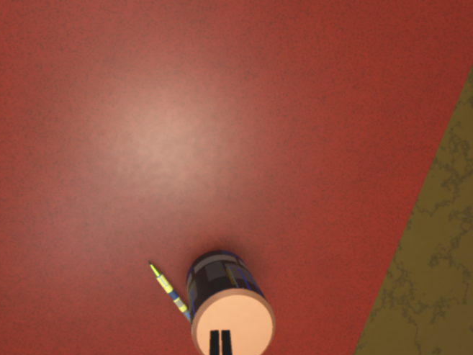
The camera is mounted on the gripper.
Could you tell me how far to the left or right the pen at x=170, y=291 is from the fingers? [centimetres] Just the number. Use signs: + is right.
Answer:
-5.3
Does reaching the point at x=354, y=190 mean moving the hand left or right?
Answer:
right
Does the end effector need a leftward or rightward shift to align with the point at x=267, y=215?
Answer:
right
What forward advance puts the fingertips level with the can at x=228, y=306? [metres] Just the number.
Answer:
0.140
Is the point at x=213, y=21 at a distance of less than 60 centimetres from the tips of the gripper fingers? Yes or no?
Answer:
yes
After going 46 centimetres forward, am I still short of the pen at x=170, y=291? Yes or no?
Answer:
no
